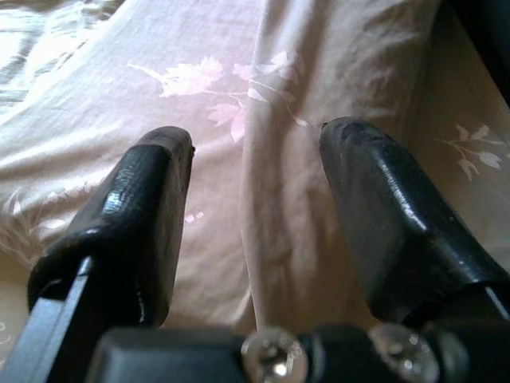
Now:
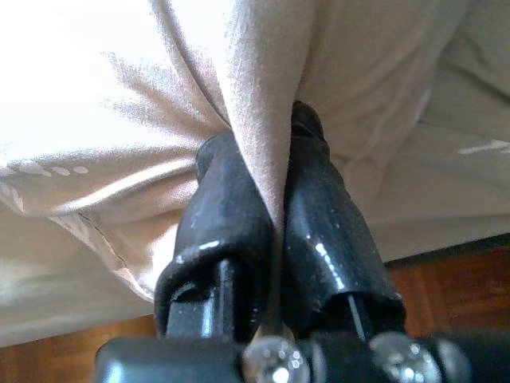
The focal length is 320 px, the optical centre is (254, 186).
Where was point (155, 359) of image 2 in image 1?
on the gripper
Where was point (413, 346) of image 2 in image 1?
on the gripper
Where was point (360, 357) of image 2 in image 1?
on the gripper
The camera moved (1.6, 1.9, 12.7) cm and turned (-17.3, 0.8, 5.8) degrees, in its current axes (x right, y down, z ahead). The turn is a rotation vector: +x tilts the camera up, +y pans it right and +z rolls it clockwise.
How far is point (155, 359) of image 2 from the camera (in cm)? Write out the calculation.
Match in image 1: it moves with the camera, so can't triangulate
Estimated depth ≈ 5.0 cm
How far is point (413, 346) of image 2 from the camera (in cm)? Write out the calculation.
Match in image 1: it moves with the camera, so can't triangulate
Estimated depth ≈ 5.5 cm
